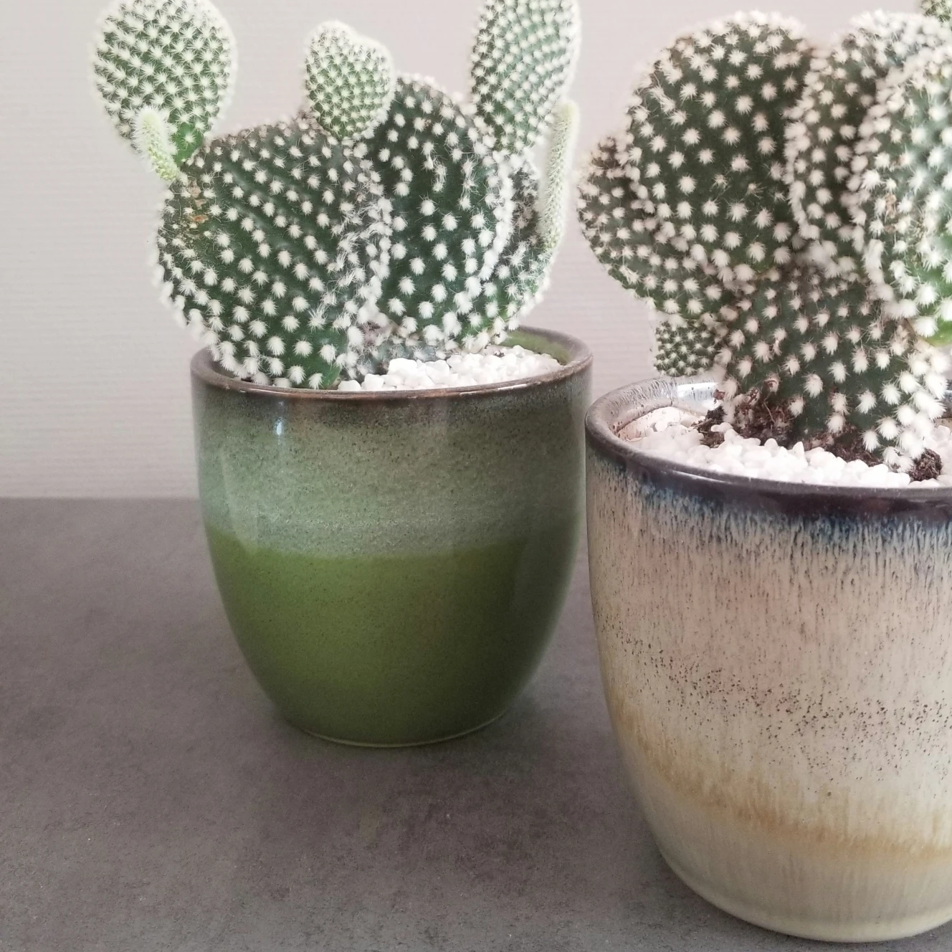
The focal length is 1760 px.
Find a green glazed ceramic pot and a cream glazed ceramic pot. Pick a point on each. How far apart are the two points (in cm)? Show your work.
Green glazed ceramic pot: at (394, 540), depth ≈ 50.7 cm
Cream glazed ceramic pot: at (839, 665), depth ≈ 40.6 cm
Gap in the image plane ≈ 11.6 cm
Depth gap = 50.7 - 40.6 = 10.1 cm
Straight-line distance = sqrt(gap in the image plane^2 + depth gap^2) = sqrt(11.6^2 + 10.1^2) = 15.4 cm
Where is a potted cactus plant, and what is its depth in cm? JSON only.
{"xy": [842, 456], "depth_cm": 44.3}
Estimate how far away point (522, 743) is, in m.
0.543
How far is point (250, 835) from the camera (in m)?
0.485
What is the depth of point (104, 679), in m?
0.589
